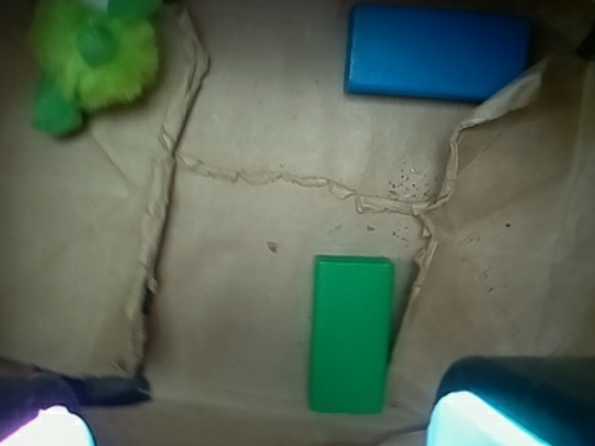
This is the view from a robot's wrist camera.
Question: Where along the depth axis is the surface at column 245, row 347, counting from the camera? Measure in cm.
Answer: It's roughly 18.0 centimetres from the lens.

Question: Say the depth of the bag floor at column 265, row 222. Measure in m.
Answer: It's roughly 0.179 metres from the lens.

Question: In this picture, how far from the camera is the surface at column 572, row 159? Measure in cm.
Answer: It's 17.4 centimetres away.

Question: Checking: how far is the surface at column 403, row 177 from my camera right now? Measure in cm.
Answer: Its depth is about 17.8 centimetres.

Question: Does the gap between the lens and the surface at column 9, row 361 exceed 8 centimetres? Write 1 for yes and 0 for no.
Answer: 1

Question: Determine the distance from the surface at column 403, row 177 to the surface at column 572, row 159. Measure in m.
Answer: That's roughly 0.061 metres.

